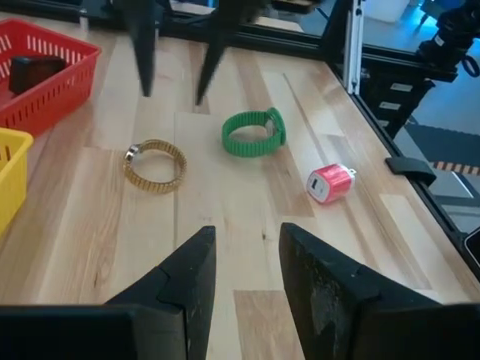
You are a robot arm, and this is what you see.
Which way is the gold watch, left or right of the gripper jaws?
Left.

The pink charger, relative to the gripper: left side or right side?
Right.

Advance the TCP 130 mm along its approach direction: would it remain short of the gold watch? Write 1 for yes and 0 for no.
1

